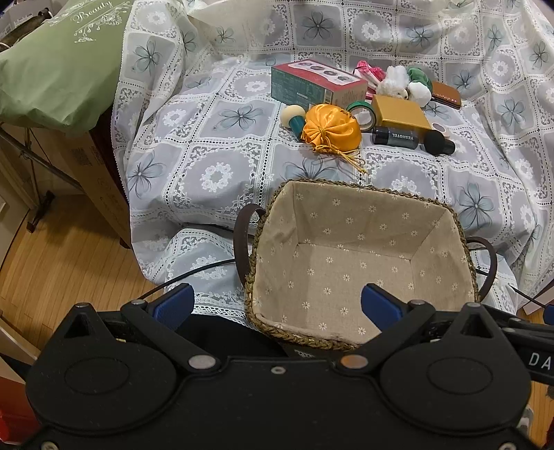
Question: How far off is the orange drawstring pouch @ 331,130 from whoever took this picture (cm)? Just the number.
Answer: 30.6

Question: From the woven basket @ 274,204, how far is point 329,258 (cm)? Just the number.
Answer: 11.5

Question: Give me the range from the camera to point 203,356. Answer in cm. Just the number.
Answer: 6.1

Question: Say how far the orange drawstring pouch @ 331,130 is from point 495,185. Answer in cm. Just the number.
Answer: 27.9

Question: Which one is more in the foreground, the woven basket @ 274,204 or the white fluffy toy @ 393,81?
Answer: woven basket

